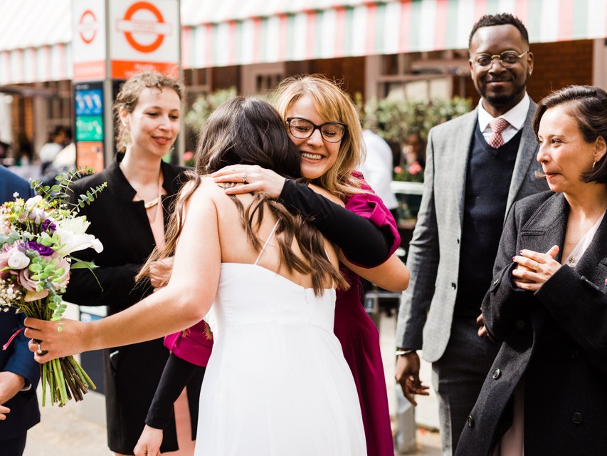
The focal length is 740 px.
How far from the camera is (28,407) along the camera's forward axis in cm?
282

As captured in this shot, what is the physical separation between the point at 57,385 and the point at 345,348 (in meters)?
0.96

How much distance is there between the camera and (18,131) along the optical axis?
2004cm

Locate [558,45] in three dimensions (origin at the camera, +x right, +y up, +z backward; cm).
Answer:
(339, 242, -986)

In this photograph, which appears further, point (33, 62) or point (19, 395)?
point (33, 62)

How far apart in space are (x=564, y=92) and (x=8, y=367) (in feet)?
7.19

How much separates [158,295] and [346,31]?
593cm

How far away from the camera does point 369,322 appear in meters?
2.50

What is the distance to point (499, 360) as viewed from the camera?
2524 millimetres

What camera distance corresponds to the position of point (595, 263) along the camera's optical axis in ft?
7.63

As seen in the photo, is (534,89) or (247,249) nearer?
(247,249)

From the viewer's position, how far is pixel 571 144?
240 cm

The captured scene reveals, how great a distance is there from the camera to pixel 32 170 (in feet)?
50.2

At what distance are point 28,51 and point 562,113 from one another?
924cm

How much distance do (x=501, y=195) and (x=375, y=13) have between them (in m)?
4.63

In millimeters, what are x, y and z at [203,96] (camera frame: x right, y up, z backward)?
(-1980, 2609, -14712)

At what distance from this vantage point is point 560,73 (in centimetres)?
992

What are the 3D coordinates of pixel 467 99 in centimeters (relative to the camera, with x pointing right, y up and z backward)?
(233, 183, -1055)

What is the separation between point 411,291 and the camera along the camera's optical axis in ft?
10.8

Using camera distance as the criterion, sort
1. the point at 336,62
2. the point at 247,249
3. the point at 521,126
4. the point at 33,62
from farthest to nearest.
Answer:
the point at 336,62, the point at 33,62, the point at 521,126, the point at 247,249

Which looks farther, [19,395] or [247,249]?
[19,395]

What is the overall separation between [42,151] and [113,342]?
42.5 ft

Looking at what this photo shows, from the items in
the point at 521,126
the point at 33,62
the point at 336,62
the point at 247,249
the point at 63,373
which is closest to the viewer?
the point at 247,249
